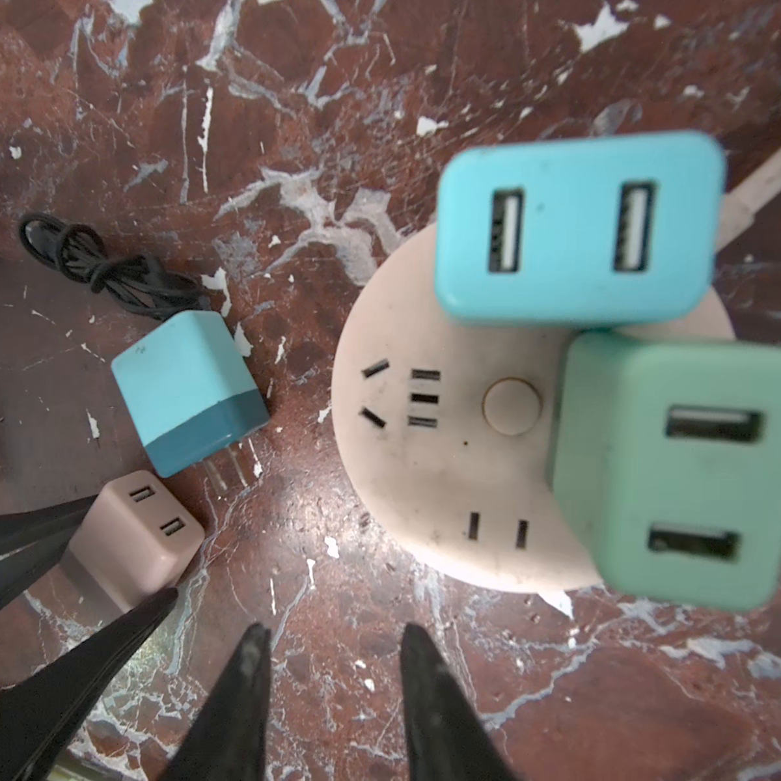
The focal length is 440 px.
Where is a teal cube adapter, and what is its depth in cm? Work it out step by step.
Location: (678, 457)
Edge pixels: (658, 598), (697, 341)
Apparent size = √((697 - 658)² + (598 - 341)²) = 260 px
Physical size ≈ 4.0 cm
Distance = focal length · physical size / apparent size = 440 · 4.0 / 260 = 6.8 cm
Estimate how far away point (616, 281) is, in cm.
6.8
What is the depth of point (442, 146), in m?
0.139
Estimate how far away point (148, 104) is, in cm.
16.6
